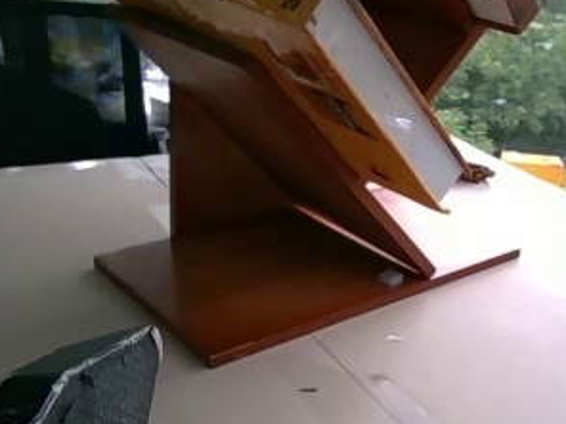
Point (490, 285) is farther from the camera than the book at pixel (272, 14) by 21 cm.
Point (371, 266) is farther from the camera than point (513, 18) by 11 cm.
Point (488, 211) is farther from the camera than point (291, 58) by 33 cm.
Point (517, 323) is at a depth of 49 cm.
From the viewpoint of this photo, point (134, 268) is 54 cm away.
